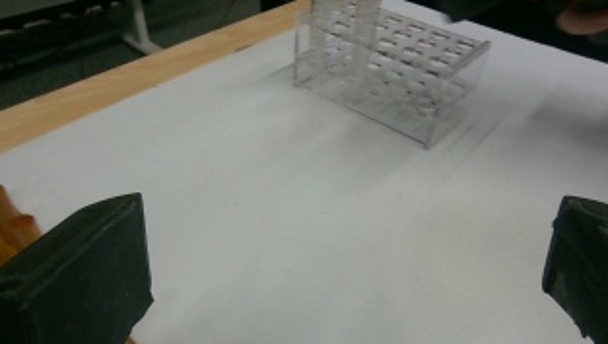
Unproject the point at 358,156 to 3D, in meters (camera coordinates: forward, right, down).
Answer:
(0.351, 0.045, -0.013)

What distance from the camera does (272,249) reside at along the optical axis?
272 mm

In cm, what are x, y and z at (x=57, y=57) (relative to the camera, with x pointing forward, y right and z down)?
(169.3, -98.0, -45.4)

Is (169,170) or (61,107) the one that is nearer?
(169,170)

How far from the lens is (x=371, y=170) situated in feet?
1.111

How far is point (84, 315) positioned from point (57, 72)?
5.970 ft

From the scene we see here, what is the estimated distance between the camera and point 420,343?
0.226 meters

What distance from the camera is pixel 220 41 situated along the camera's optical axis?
21.59 inches

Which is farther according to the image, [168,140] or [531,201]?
[168,140]

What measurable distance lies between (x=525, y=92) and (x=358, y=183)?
24.8 cm

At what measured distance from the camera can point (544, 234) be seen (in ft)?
0.970

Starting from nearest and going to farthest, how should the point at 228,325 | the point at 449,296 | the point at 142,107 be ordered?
the point at 228,325, the point at 449,296, the point at 142,107

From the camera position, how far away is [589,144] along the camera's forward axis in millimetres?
382

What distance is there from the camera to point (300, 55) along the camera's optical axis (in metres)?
0.414

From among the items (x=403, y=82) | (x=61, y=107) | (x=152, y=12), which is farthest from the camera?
(x=152, y=12)

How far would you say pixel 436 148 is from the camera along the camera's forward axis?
1.197 feet

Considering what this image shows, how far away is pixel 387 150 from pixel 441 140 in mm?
55

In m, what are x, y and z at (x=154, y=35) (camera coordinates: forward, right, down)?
(1.903, -0.664, -0.602)

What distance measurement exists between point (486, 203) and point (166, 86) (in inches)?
12.28

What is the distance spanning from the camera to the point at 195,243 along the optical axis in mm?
271

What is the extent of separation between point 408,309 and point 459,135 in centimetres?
19.8

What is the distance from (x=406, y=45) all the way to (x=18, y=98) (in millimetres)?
1550

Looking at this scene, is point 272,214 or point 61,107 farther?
point 61,107
